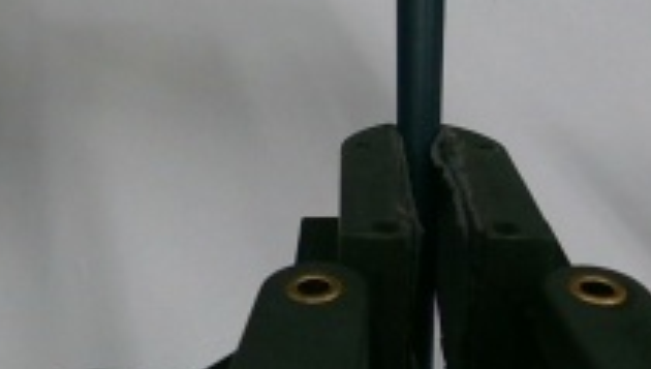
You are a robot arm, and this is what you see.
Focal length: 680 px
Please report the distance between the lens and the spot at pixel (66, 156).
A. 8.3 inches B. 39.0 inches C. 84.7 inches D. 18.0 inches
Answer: A. 8.3 inches
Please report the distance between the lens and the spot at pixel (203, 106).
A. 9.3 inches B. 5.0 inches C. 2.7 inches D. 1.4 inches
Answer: A. 9.3 inches
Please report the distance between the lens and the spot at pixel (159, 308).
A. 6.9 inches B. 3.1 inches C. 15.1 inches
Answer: A. 6.9 inches
